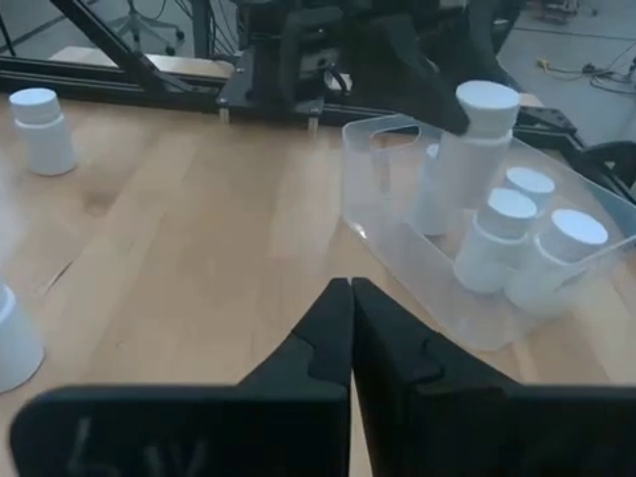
<question>Sliding the white cap located at (x=488, y=100) straight sideways out of the frame, which way is the shorter trip, right or left? Return JSON.</question>
<answer>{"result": "right"}</answer>
<question>Which side of the image has the white cap located at (x=488, y=100) in it, left or right? Return JSON.</question>
<answer>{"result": "right"}</answer>
